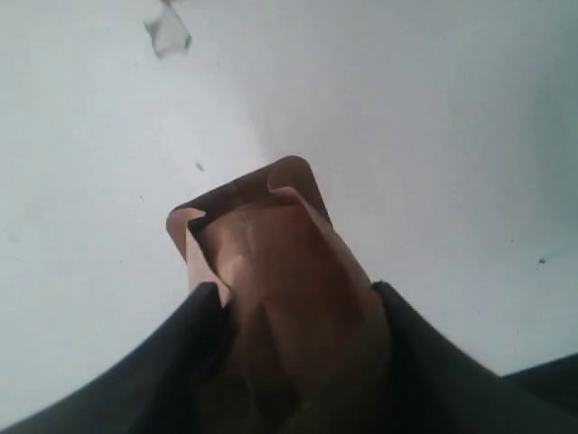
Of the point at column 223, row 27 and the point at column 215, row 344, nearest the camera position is the point at column 215, row 344.
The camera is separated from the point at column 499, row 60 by 9 inches.
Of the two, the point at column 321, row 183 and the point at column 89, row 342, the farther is the point at column 89, row 342.
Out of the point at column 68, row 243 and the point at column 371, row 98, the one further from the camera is the point at column 68, row 243.
